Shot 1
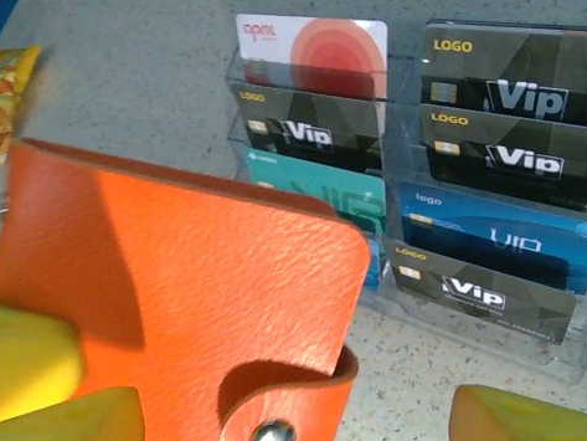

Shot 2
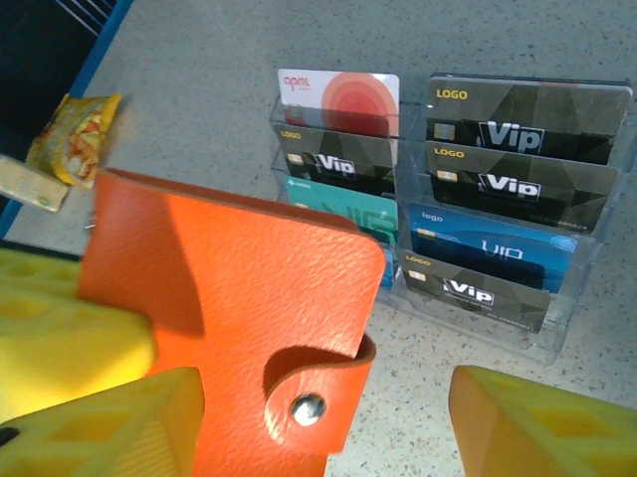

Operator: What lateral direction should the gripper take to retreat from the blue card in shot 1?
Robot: left
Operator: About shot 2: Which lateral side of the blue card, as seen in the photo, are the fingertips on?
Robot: left
